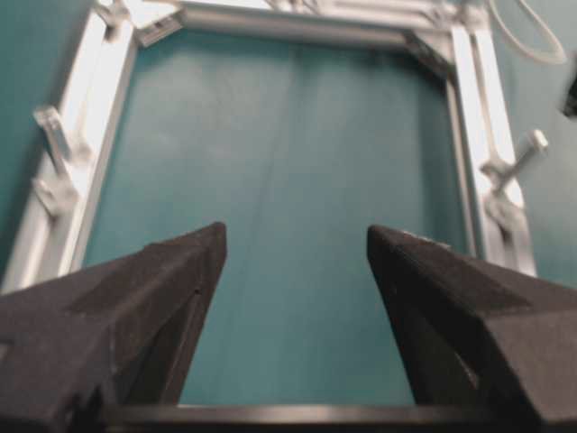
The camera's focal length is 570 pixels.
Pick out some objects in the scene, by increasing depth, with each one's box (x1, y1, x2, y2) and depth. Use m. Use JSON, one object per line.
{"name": "black plastic part", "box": [368, 226, 577, 432], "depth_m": 0.064}
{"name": "silver aluminum frame", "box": [2, 0, 536, 293], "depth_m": 0.331}
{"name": "white cable", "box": [487, 0, 567, 65], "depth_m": 0.486}

